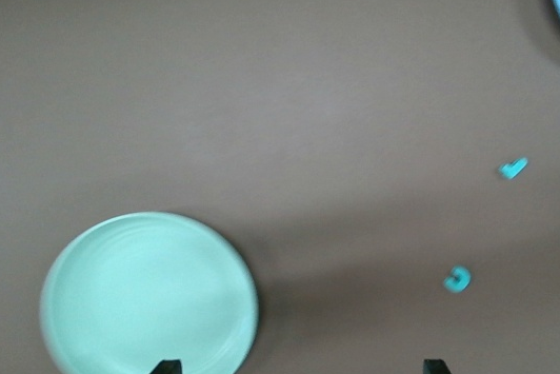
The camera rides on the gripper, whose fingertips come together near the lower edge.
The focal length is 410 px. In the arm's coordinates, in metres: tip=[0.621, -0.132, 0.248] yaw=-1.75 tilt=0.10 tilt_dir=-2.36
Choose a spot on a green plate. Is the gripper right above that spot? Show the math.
Green plate: pixel (147, 299)
Where the gripper would land: (299, 238)
Gap right in the picture ≈ -0.155 m
Gap up in the picture ≈ -0.055 m
Picture right, in the arm's axes = (cos(yaw), sin(yaw)) = (cos(-1.75), sin(-1.75)) = (-0.178, -0.984)
Picture up, in the arm's axes = (-sin(yaw), cos(yaw)) = (0.984, -0.178)
Move = gap right × picture right + gap up × picture up = -0.155 × (-0.178, -0.984) + (-0.055) × (0.984, -0.178) = (-0.027, 0.162) m
New position = tip + move = (0.621, -0.132) + (-0.027, 0.162) = (0.594, 0.030) m
Length of the move = √((-0.027)² + 0.162²) = 0.164 m
Lined up (within 0.02 m)? 0.164 ≥ 0.02, so no
